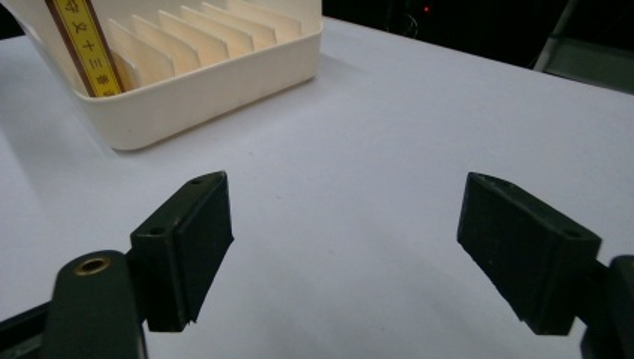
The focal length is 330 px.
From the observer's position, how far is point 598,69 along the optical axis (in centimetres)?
128.9

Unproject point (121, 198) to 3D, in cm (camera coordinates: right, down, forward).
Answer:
(-13.0, 1.3, 21.7)

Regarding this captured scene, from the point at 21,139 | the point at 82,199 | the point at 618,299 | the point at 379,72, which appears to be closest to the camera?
the point at 618,299

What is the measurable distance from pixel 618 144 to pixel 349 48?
0.293m

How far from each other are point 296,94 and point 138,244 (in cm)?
27.6

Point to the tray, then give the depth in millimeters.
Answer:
(186, 74), 236 millimeters

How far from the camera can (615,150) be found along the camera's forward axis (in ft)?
0.860

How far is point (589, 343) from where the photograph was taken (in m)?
0.065

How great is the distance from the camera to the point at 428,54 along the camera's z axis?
0.409 m

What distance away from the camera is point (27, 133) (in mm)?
272

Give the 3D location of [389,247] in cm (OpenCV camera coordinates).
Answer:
(4.2, 4.0, 18.9)

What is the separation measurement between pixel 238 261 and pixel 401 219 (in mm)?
102

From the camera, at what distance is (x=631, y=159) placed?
0.832 ft

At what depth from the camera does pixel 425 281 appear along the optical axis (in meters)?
0.173

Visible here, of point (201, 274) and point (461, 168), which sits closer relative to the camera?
point (201, 274)

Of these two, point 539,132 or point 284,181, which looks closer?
point 284,181

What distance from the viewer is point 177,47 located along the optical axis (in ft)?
0.872
